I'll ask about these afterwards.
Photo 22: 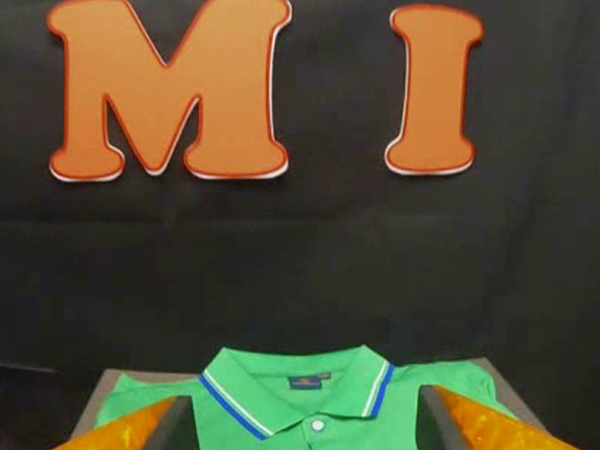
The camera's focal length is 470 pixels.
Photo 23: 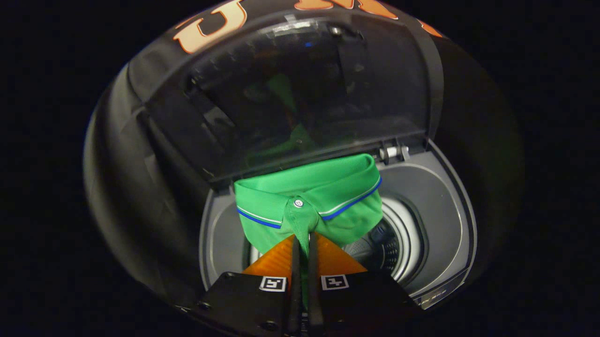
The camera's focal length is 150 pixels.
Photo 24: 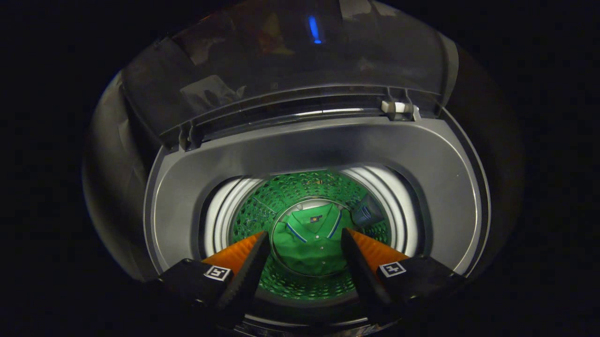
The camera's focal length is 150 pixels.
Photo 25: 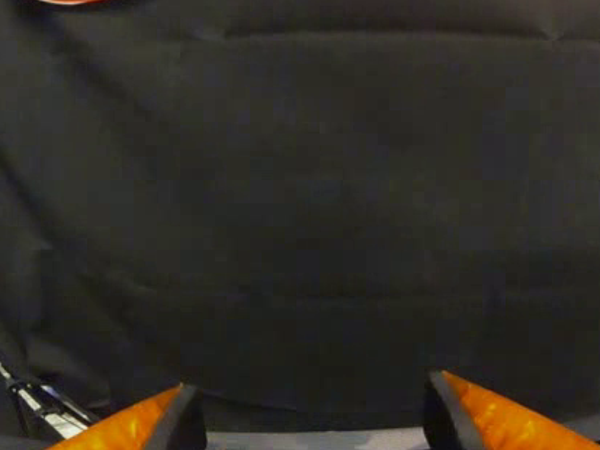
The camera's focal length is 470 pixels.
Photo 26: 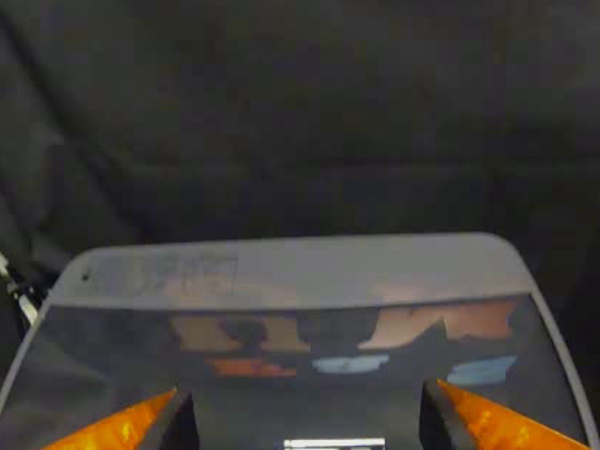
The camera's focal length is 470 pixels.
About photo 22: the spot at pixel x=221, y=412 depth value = 0.343 meters
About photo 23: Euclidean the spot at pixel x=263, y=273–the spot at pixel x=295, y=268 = 0.022 meters
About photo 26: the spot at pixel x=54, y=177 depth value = 0.672 meters
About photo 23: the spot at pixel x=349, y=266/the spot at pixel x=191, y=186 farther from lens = The spot at pixel x=191, y=186
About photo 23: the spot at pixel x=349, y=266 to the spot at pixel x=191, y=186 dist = 0.725 meters
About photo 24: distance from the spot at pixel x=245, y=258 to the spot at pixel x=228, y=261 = 0.014 meters
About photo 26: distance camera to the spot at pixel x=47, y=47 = 0.539 meters
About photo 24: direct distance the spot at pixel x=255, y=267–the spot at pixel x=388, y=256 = 0.103 meters
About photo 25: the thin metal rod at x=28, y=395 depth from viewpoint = 0.703 meters
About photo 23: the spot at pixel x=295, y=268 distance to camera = 0.082 meters
